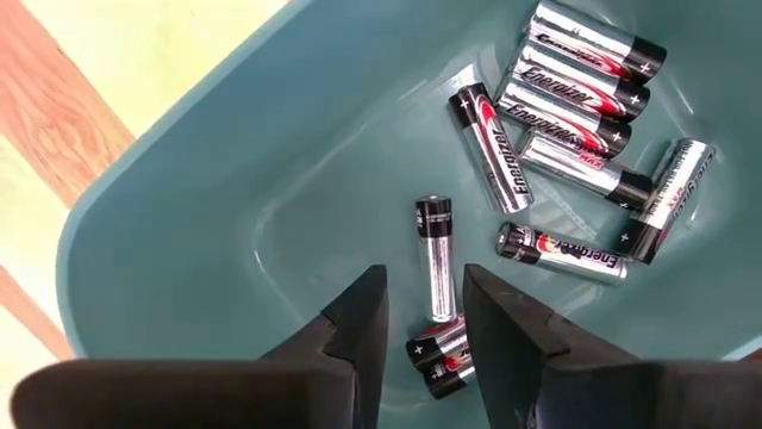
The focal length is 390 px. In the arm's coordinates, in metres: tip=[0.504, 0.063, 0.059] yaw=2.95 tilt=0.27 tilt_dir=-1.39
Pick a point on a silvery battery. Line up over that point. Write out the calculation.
Silvery battery: pixel (528, 246)
Going straight down, the gripper lands at: (422, 250)
Offset right in the image ≈ 0.041 m
Offset up in the image ≈ 0.003 m
Image right, in the arm's axes = (cos(yaw), sin(yaw)) = (cos(2.95), sin(2.95)) = (-0.982, 0.190)
Image up, in the arm's axes = (-sin(yaw), cos(yaw)) = (-0.190, -0.982)
Move = offset right × image right + offset up × image up = 0.041 × (-0.982, 0.190) + 0.003 × (-0.190, -0.982) = (-0.041, 0.005) m
Goal = tip + move = (0.504, 0.063) + (-0.041, 0.005) = (0.463, 0.068) m
Distance to move = √((-0.041)² + 0.005²) = 0.041 m
Already lined up (within 0.02 m)? 0.041 ≥ 0.02, so no
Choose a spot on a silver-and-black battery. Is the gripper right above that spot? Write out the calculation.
Silver-and-black battery: pixel (432, 206)
Going straight down, the gripper lands at: (422, 250)
Offset right in the image ≈ 0.004 m
Offset up in the image ≈ 0.017 m
Image right, in the arm's axes = (cos(yaw), sin(yaw)) = (cos(2.95), sin(2.95)) = (-0.982, 0.190)
Image up, in the arm's axes = (-sin(yaw), cos(yaw)) = (-0.190, -0.982)
Move = offset right × image right + offset up × image up = 0.004 × (-0.982, 0.190) + 0.017 × (-0.190, -0.982) = (-0.007, -0.016) m
Goal = tip + move = (0.504, 0.063) + (-0.007, -0.016) = (0.497, 0.047) m
Distance to move = √((-0.007)² + (-0.016)²) = 0.017 m
Lined up (within 0.02 m)? 0.017 < 0.02, so yes
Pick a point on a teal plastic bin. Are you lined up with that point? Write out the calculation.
Teal plastic bin: pixel (250, 207)
Going straight down, the gripper lands at: (422, 250)
Offset right in the image ≈ -0.069 m
Offset up in the image ≈ 0.016 m
Image right, in the arm's axes = (cos(yaw), sin(yaw)) = (cos(2.95), sin(2.95)) = (-0.982, 0.190)
Image up, in the arm's axes = (-sin(yaw), cos(yaw)) = (-0.190, -0.982)
Move = offset right × image right + offset up × image up = -0.069 × (-0.982, 0.190) + 0.016 × (-0.190, -0.982) = (0.065, -0.029) m
Goal = tip + move = (0.504, 0.063) + (0.065, -0.029) = (0.569, 0.034) m
Distance to move = √(0.065² + (-0.029)²) = 0.071 m
Lined up (within 0.02 m)? 0.071 ≥ 0.02, so no
